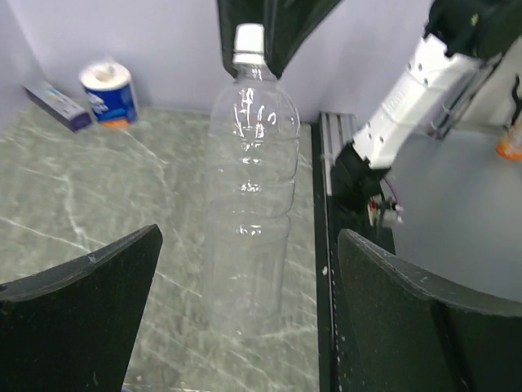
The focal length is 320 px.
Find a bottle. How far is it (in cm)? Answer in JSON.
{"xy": [253, 144], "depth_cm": 18.9}
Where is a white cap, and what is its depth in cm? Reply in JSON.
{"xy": [249, 45], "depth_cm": 19.2}
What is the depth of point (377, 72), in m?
0.736
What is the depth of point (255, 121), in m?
0.187
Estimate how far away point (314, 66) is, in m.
0.735
